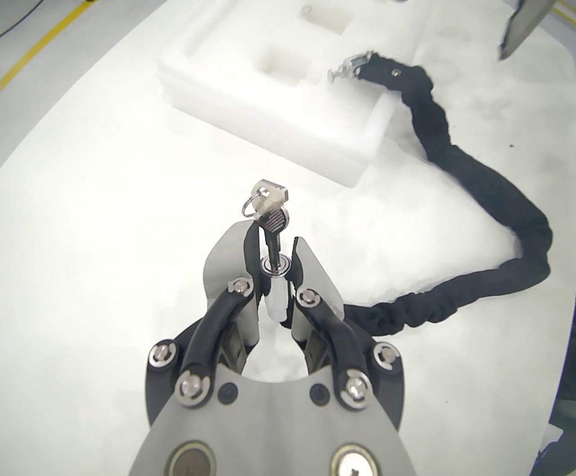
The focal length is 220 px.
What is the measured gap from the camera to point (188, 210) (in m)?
0.190

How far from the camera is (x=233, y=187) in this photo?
198 millimetres

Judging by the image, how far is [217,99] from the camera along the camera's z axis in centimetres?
17.6

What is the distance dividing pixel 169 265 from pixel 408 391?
0.225m

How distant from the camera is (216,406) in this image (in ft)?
0.181

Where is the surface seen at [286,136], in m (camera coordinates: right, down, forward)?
(0.009, -0.089, 0.181)

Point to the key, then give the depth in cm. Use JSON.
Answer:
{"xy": [272, 216], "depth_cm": 10.8}

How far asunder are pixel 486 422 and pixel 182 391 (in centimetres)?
26.9

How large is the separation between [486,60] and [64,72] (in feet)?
1.785

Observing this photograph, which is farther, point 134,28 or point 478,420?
point 134,28

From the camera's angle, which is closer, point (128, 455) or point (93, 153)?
point (128, 455)

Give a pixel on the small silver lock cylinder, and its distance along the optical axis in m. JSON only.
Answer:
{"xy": [276, 266], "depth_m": 0.113}

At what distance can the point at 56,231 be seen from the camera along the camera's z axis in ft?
0.586

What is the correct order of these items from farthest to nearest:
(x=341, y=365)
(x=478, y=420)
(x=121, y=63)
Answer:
(x=121, y=63), (x=478, y=420), (x=341, y=365)

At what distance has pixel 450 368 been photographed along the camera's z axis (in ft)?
0.580

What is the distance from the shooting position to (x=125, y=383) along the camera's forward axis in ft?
0.517

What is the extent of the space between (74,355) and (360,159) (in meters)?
0.276

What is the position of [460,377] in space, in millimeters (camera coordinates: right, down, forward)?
(162, 118, 176)

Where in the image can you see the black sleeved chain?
[491,189]

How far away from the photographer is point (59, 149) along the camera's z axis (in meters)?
0.195
